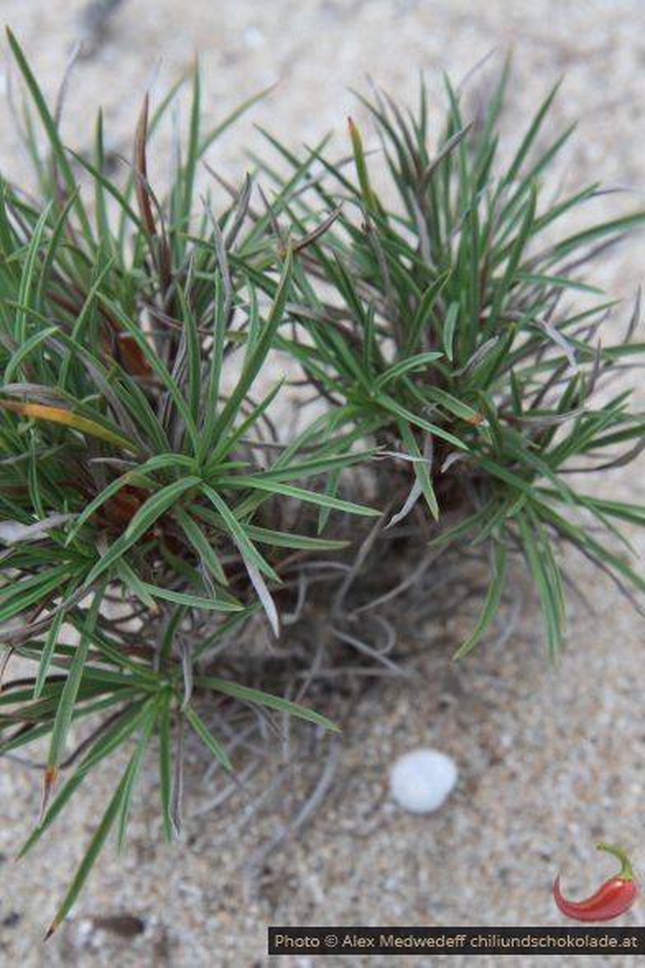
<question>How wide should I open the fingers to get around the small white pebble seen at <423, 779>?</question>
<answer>0.4 inches</answer>
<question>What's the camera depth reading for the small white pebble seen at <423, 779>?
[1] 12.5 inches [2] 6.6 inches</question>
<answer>[1] 12.5 inches</answer>
